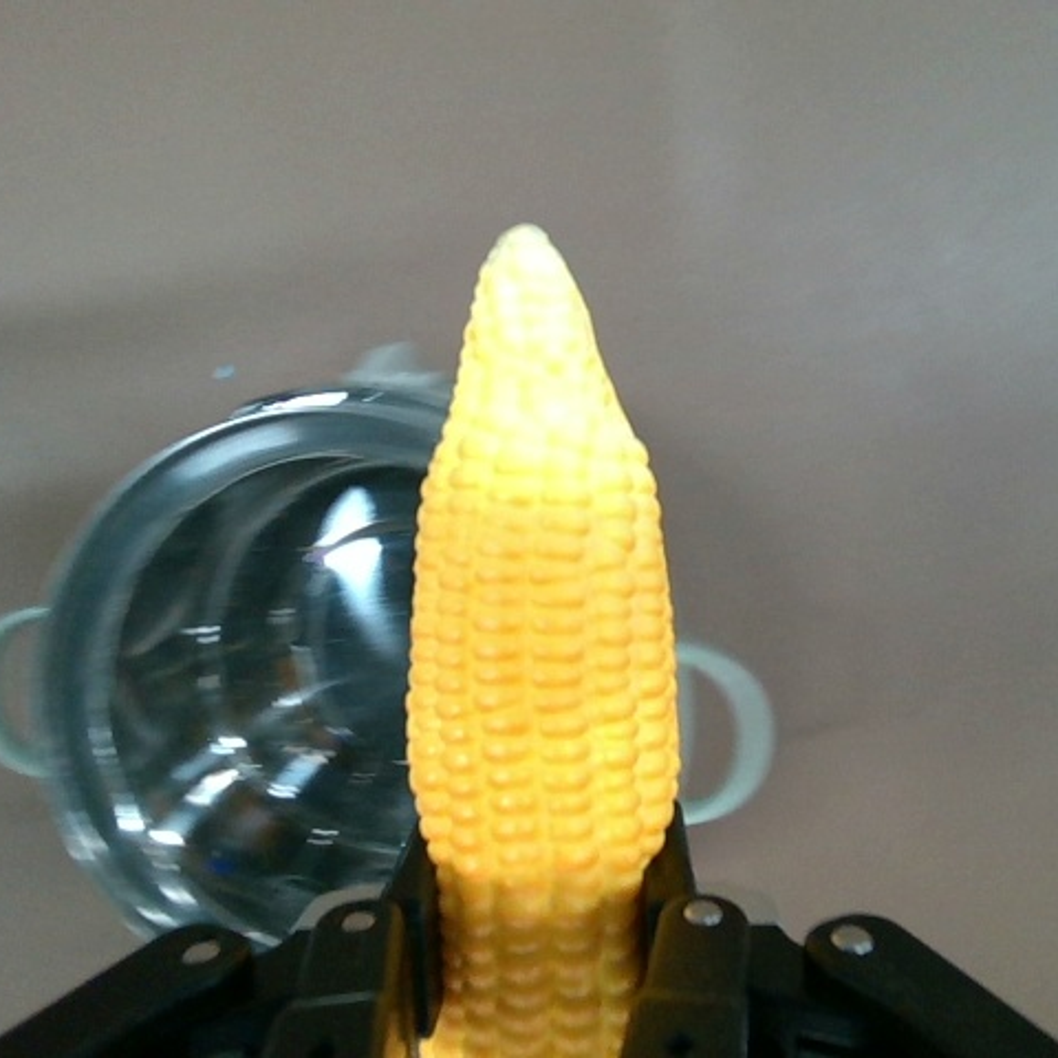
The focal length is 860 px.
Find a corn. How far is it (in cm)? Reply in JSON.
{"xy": [543, 677], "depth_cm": 12.5}
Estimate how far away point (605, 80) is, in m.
0.401
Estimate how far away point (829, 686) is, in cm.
43.5
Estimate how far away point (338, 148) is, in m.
0.410
